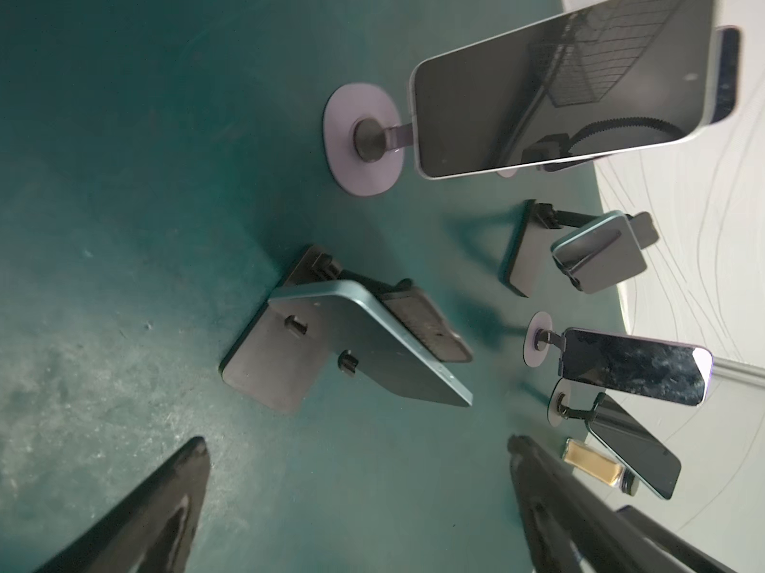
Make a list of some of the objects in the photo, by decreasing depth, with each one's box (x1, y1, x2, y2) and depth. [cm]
- yellow rectangular object: [562, 439, 625, 487]; 61.5 cm
- smartphone: [586, 393, 681, 500]; 50.8 cm
- black phone stand: [504, 200, 659, 298]; 44.0 cm
- smartphone: [559, 328, 713, 405]; 38.4 cm
- smartphone: [551, 211, 648, 293]; 36.2 cm
- smartphone: [268, 280, 473, 407]; 16.8 cm

